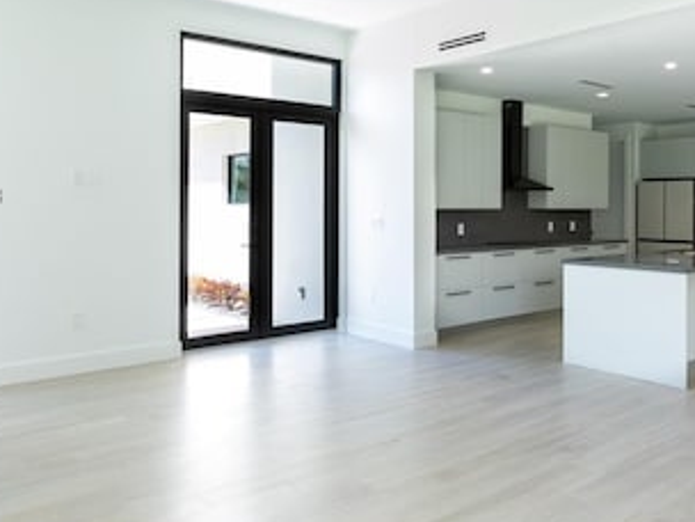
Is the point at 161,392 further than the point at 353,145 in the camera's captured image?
No

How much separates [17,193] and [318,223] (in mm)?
2703

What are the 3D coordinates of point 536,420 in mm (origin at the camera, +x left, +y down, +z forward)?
(-1160, 957, 4140)

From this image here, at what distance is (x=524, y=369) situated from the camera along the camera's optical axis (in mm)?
5401

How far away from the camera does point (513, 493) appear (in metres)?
3.14

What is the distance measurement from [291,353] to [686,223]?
5.88 metres

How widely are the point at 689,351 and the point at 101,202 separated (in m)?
4.64

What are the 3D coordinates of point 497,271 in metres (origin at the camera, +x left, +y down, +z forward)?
(-1.70, 0.11, 7.53)

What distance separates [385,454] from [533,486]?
837mm

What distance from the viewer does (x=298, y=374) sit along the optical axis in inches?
215

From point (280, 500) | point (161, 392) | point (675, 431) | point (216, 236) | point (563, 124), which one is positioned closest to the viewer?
point (280, 500)

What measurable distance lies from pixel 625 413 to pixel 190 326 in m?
3.82

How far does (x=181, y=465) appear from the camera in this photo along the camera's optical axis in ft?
12.1

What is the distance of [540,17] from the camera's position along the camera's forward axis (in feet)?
15.6

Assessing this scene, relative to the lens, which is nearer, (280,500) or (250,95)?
(280,500)

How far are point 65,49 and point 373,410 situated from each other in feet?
11.9

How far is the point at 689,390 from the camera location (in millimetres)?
4632

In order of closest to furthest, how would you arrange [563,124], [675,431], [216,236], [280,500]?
1. [280,500]
2. [675,431]
3. [216,236]
4. [563,124]

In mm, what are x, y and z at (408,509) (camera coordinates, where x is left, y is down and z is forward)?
(-279, 1053, 3038)

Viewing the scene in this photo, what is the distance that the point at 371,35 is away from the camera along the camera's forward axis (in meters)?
6.64

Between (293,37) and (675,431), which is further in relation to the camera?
(293,37)

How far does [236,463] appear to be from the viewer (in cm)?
368

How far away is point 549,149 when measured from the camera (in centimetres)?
813
